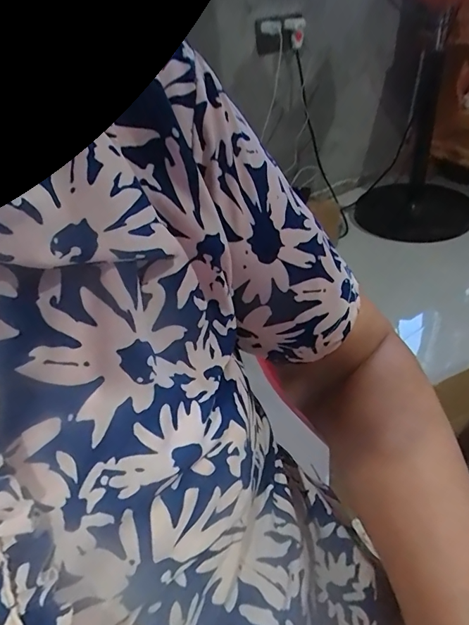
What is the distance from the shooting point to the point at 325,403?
0.935 feet

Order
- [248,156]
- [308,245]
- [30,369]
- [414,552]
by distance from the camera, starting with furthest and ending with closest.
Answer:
[308,245]
[248,156]
[414,552]
[30,369]

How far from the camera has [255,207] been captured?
0.212 meters

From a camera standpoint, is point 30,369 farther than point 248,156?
No

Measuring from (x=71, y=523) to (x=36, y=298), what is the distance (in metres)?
0.079

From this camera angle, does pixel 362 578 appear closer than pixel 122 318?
No

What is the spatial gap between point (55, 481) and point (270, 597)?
5.16 inches

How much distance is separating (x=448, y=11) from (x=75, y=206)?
146.0cm

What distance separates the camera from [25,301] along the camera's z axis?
0.483 ft

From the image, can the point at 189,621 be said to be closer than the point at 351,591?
Yes

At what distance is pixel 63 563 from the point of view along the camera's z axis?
0.143 meters

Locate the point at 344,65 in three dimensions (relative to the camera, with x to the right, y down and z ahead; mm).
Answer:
(351, -789, 1345)

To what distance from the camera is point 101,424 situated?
151 mm

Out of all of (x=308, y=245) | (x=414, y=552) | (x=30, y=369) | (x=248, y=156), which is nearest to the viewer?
(x=30, y=369)

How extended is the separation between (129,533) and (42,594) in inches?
1.26

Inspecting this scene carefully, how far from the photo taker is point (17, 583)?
0.468 ft

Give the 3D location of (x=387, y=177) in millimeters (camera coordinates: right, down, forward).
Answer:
(630, -558, 1737)

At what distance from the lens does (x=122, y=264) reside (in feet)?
0.522

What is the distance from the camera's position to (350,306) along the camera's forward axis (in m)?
0.258

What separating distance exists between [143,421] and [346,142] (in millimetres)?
1548

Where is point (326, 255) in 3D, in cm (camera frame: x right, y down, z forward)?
(5.4, -3.3, 24.7)

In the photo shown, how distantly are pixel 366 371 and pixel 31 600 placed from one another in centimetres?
20.6

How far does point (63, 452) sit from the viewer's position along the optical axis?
0.148 meters
